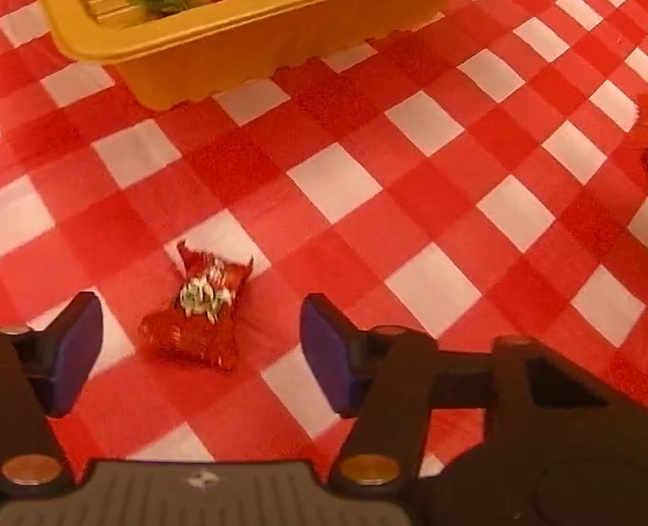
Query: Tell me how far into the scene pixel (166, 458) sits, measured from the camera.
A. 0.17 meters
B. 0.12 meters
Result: A. 0.17 meters
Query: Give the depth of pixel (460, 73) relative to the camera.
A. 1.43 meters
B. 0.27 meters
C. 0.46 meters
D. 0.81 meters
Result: B. 0.27 meters
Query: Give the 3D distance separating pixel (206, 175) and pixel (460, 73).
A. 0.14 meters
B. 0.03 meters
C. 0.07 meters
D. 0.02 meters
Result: A. 0.14 meters
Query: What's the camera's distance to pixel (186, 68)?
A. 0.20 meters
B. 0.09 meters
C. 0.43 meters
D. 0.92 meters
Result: A. 0.20 meters
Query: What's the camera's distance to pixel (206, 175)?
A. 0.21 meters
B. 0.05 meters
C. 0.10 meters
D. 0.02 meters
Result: A. 0.21 meters
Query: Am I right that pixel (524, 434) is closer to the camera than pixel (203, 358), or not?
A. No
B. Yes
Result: B. Yes
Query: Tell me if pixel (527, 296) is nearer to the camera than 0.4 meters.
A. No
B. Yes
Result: B. Yes
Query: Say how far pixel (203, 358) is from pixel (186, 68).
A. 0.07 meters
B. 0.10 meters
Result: B. 0.10 meters
